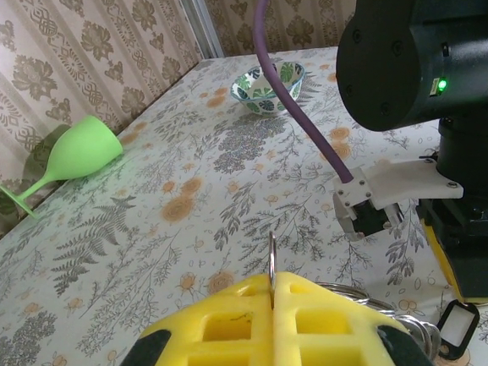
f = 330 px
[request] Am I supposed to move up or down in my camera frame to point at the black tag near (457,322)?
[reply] down
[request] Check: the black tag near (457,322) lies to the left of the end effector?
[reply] no
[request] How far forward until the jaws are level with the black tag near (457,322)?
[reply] 0.101 meters
